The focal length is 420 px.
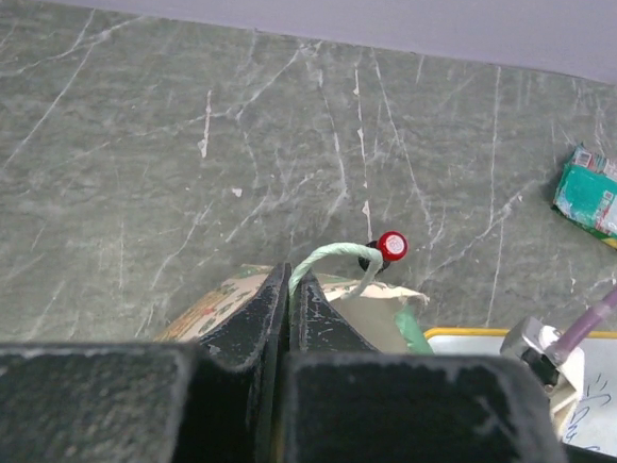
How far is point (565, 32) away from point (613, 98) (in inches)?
8.28

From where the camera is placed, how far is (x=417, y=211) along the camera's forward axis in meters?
0.596

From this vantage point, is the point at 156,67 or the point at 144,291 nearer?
the point at 144,291

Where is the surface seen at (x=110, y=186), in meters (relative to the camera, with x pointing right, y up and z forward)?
(-0.242, 0.055, 0.509)

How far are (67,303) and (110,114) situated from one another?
0.244 m

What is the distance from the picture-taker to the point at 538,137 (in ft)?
2.278

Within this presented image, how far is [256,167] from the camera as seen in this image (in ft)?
1.838

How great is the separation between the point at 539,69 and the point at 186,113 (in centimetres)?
63.1

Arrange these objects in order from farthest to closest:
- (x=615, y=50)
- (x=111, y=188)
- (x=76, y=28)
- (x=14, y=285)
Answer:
(x=615, y=50) > (x=76, y=28) > (x=111, y=188) > (x=14, y=285)

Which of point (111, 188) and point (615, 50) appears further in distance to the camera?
point (615, 50)

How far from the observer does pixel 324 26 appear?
63.0cm

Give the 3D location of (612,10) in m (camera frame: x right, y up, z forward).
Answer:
(0.461, 0.336, 0.615)

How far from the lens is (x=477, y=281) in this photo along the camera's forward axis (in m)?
0.584

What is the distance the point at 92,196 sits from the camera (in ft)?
1.642

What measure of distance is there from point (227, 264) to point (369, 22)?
0.423m

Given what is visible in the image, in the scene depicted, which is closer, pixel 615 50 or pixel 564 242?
pixel 564 242

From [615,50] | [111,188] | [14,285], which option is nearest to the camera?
[14,285]

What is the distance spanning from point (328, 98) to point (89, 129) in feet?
1.078

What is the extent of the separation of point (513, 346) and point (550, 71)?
0.684m

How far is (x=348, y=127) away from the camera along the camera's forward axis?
0.613m

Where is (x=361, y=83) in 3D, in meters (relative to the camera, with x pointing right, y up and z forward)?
(0.082, 0.231, 0.643)

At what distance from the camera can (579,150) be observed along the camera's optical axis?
657 mm

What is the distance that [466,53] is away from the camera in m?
0.698
